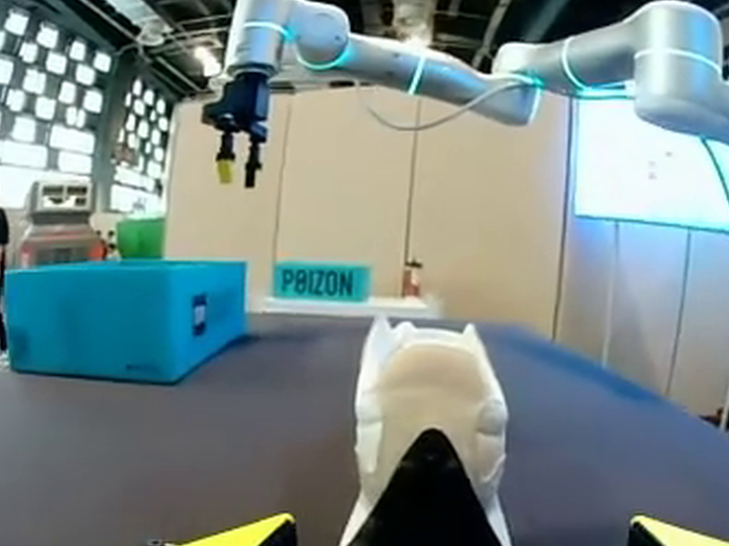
Q: how far apart pixel (588, 75) and pixel (192, 201)
Report lengths in meters.
A: Approximately 2.60 m.
Q: how far away is pixel (449, 129) from pixel (183, 238)
Report lengths in meters.
A: Approximately 1.73 m.
Q: Pixel (286, 296) vs pixel (183, 238): is the first one nearer the camera? Answer yes or no.
A: Yes.
